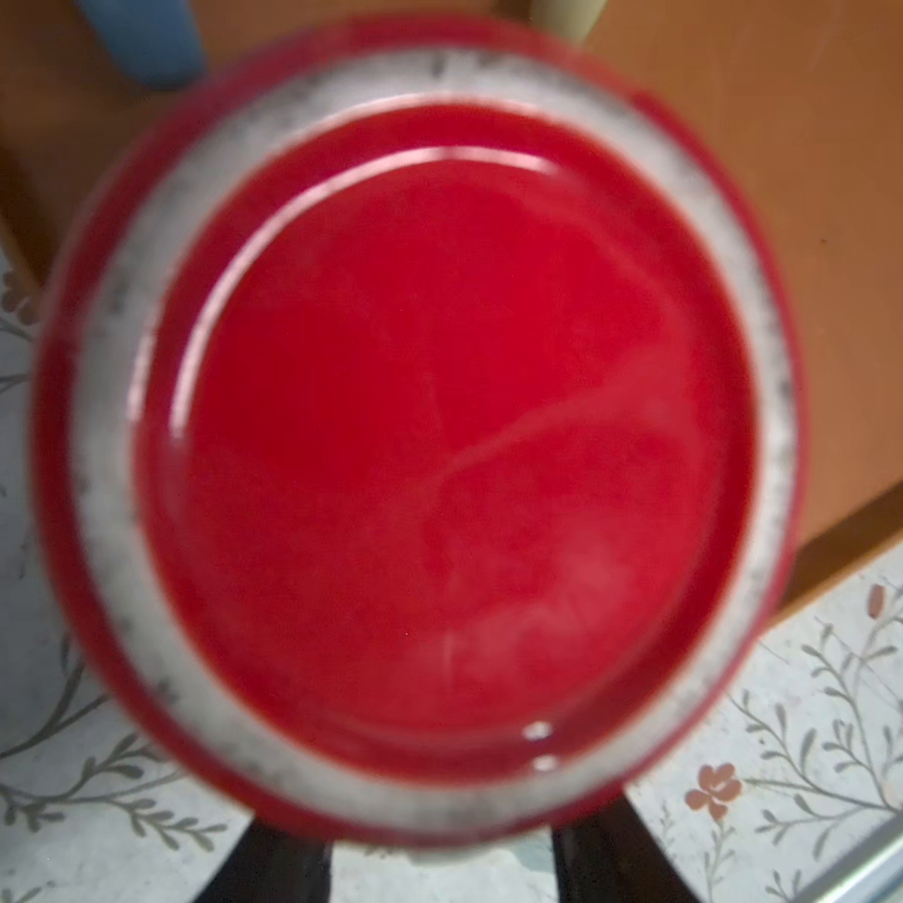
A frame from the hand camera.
To place the orange tray seen at (x=866, y=110) at the blue mug seen at (x=149, y=35), the robot would have to move it horizontally to the left in the image.
Along the camera's depth axis, the orange tray seen at (x=866, y=110) relative to the blue mug seen at (x=149, y=35) is farther.
